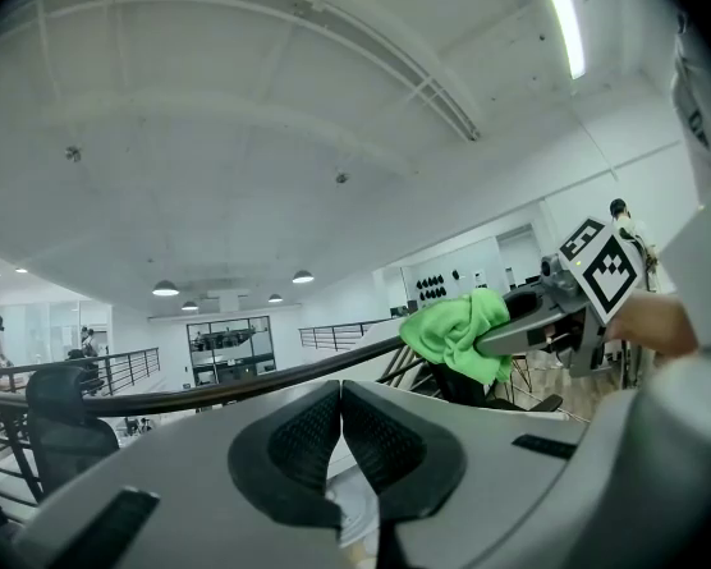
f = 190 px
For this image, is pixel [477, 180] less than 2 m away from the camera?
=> no
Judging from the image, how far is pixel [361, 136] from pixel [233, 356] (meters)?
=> 6.67 m
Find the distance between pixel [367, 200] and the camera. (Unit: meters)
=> 3.86 m
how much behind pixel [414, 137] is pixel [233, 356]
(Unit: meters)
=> 2.80 m
